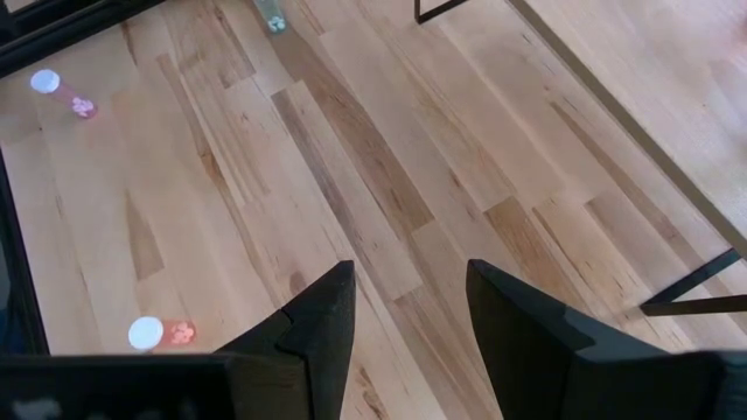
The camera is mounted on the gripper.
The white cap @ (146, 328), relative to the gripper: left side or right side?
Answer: Left, as far as I can tell.
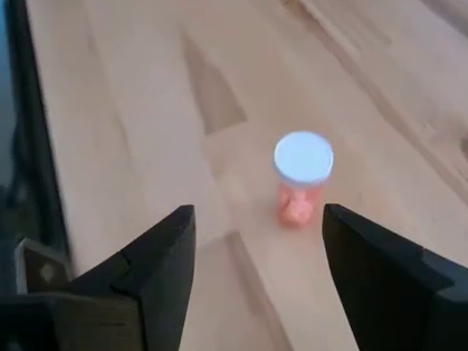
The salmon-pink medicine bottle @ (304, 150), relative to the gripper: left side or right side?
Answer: Right, as far as I can tell.
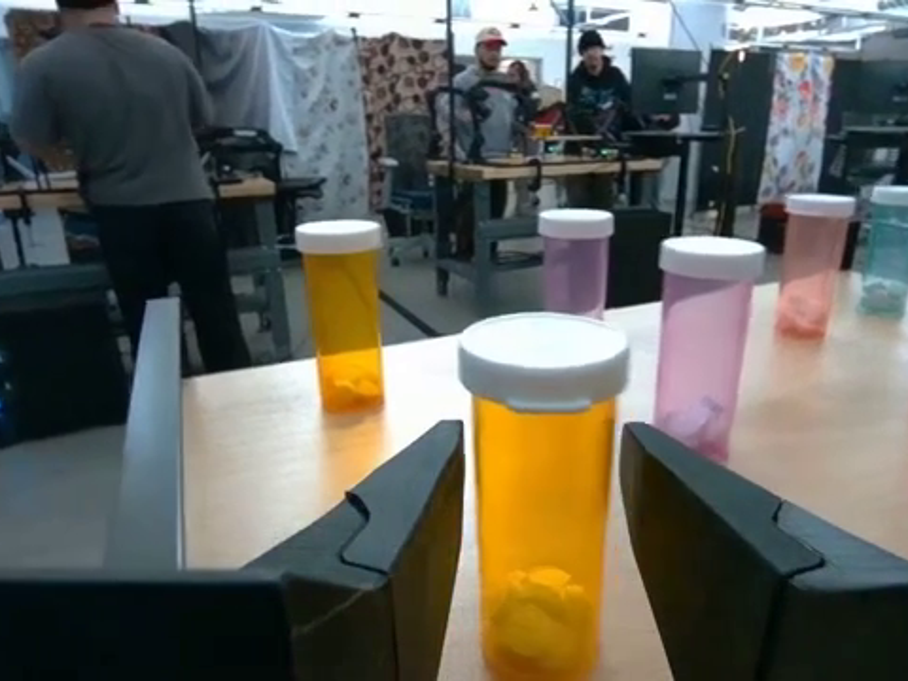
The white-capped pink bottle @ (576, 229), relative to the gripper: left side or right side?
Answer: Right, as far as I can tell.
